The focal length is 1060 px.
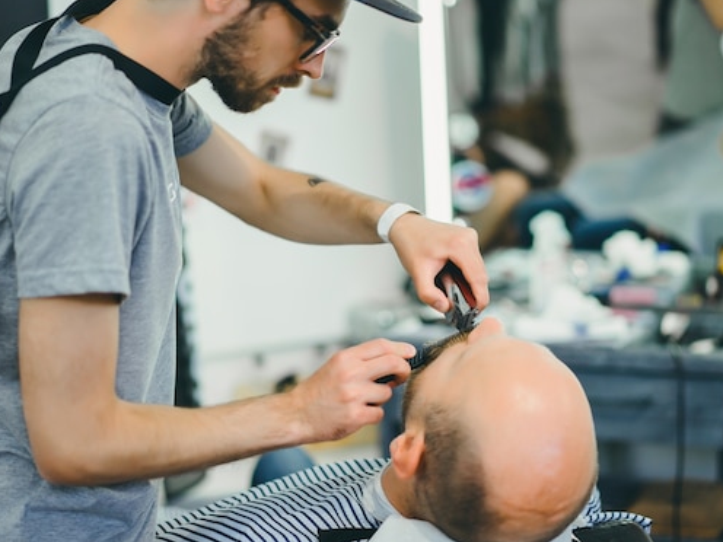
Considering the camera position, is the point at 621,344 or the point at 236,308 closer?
the point at 621,344

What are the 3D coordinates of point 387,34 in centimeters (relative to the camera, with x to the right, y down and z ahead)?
(7, -70, 311)

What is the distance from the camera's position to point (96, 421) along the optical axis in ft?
3.56

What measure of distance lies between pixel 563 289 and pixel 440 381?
139 centimetres

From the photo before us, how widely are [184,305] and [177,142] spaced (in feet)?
3.38

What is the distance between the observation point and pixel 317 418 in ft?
3.86

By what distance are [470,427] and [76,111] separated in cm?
55

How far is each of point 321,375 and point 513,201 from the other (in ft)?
5.67

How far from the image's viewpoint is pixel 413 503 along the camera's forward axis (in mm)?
1314

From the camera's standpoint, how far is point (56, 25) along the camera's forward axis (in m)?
1.23

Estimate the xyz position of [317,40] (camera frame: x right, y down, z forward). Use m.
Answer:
(-0.05, -0.28, 1.30)

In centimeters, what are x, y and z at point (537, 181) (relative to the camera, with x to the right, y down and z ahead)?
(47, -24, 281)

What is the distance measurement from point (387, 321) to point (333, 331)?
1.21 feet

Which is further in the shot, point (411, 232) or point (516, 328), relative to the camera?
point (516, 328)

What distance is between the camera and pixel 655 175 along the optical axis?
2683mm

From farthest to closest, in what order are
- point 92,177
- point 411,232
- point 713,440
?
1. point 713,440
2. point 411,232
3. point 92,177

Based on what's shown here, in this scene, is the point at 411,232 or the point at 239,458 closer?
the point at 239,458

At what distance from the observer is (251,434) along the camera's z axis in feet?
3.80

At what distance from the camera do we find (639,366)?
2.35 meters

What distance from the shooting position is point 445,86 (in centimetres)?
284

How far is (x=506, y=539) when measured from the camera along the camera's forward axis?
121 centimetres

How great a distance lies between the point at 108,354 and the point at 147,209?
17 cm

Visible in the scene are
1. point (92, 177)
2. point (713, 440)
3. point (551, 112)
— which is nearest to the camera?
point (92, 177)
